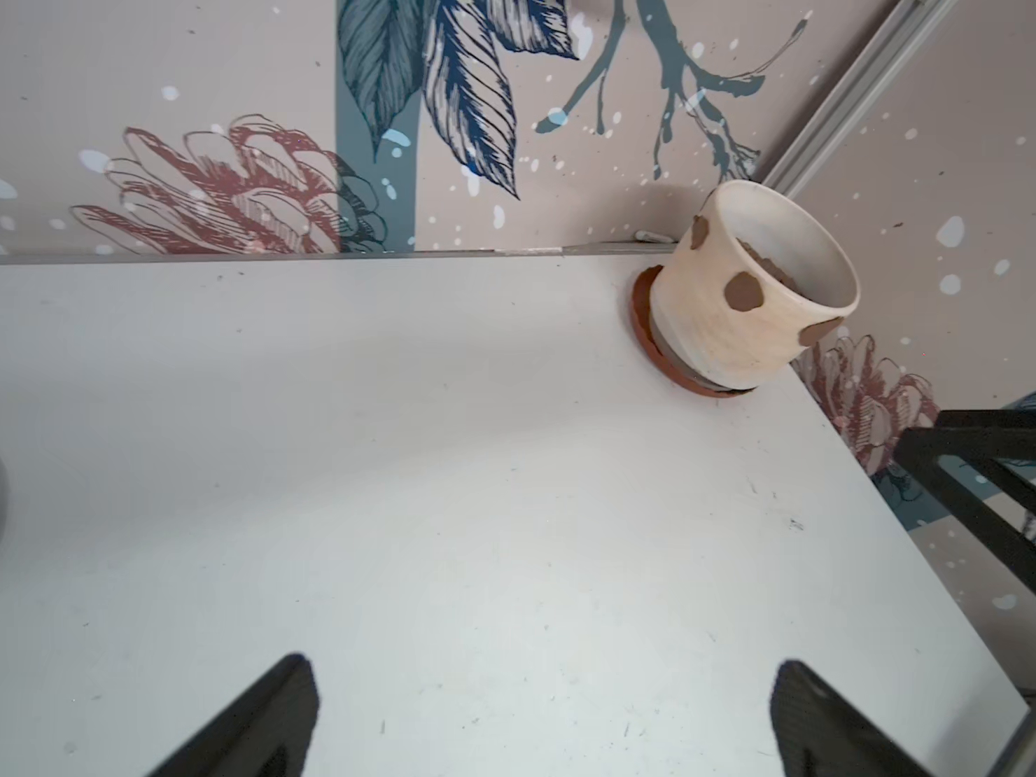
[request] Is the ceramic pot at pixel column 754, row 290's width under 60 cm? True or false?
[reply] true
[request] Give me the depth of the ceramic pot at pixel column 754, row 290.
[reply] about 49.1 cm
